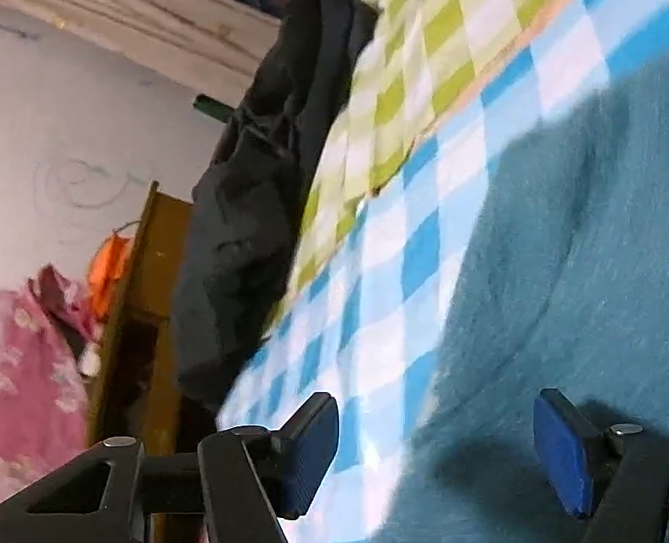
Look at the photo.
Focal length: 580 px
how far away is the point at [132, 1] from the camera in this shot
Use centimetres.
195.6 centimetres.
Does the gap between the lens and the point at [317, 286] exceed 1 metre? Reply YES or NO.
NO.
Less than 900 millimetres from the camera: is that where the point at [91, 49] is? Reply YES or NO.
NO.
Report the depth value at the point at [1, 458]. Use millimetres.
1333 millimetres.
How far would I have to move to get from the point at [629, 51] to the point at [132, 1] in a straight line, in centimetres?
211.9 centimetres.
